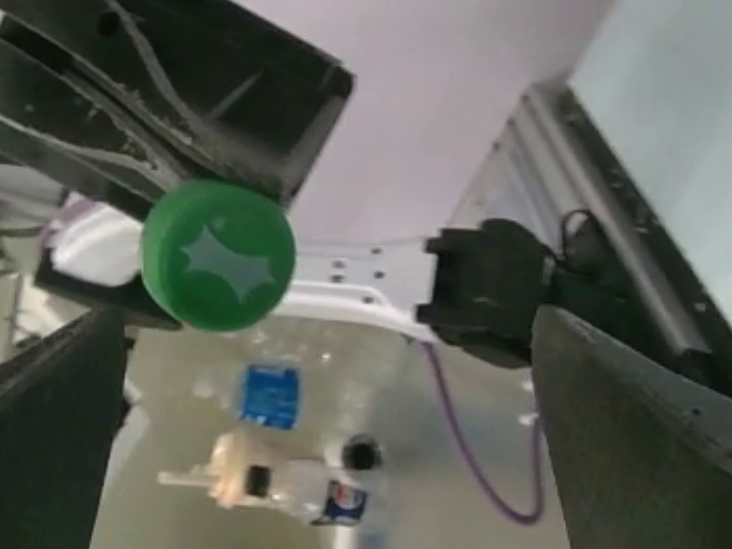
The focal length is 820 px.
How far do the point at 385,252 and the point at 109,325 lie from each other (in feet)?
1.37

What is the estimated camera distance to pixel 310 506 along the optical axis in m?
0.81

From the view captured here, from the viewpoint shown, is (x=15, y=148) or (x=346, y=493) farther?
(x=346, y=493)

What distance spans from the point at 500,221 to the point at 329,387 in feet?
1.55

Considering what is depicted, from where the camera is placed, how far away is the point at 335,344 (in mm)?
935

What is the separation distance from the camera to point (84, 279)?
545mm

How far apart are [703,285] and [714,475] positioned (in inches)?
19.60

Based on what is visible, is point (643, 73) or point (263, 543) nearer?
point (643, 73)

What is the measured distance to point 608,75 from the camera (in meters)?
0.71

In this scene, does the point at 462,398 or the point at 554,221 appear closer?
the point at 554,221

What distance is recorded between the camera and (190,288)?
16.5 cm

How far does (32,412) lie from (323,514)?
74.3 centimetres

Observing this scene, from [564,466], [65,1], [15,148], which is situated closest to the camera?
[564,466]

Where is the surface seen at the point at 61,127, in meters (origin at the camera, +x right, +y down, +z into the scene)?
(-0.085, -0.041, 0.221)

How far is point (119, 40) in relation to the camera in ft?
0.70

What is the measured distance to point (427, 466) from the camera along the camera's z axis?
32.65 inches

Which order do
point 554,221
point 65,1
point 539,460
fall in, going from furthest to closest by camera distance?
point 554,221 → point 539,460 → point 65,1

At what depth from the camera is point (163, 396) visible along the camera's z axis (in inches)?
37.12

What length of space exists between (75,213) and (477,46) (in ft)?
1.41

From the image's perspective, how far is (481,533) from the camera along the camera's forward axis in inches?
27.85

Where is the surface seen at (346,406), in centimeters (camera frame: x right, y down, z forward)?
(-2.5, 15.9, 99.7)

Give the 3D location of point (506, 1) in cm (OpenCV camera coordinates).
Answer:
(13.2, -25.7, 75.5)

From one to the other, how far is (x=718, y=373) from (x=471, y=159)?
0.42m
